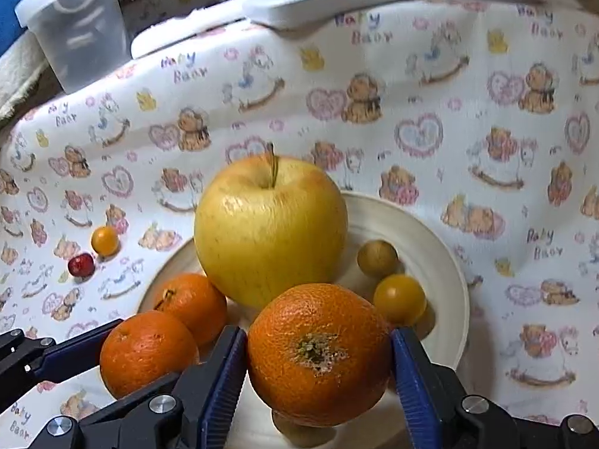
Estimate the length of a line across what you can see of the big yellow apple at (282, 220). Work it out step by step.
Real span: about 8.4 cm
Endpoints: (196, 252), (342, 198)
Apparent span = sqrt((342 - 196)^2 + (252 - 198)^2) = 156 px
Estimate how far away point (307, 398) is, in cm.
10.0
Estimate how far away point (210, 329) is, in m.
0.198
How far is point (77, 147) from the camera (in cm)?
27.3
